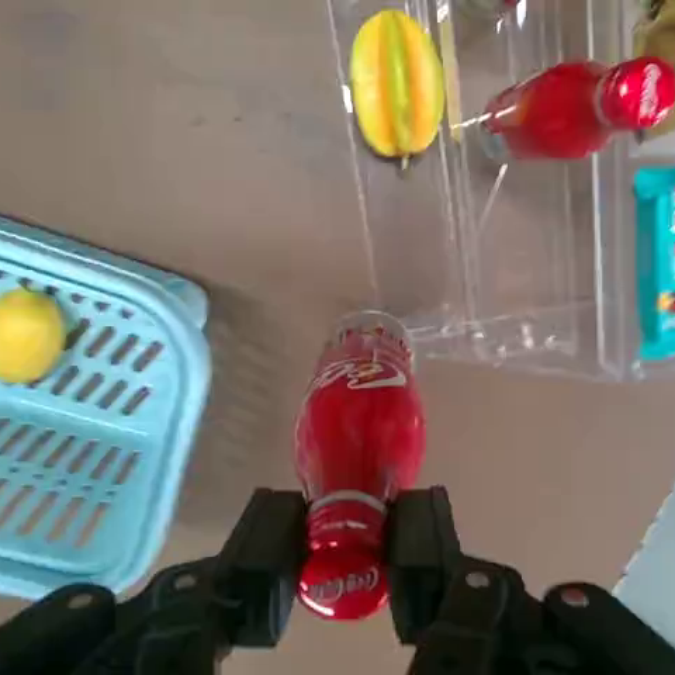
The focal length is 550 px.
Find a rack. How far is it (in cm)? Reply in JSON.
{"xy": [551, 345], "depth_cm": 53.3}
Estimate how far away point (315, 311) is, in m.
0.506
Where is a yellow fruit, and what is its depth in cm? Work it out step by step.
Position in the image: (21, 332)
Edges: (21, 287), (21, 383)
Apparent span = 383 - 287 = 96 px
Actual span ~ 8.0 cm
Depth = focal length * actual span / apparent span = 550 * 8.0 / 96 = 45.8 cm
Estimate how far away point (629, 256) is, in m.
0.346
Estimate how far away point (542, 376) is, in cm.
54.6
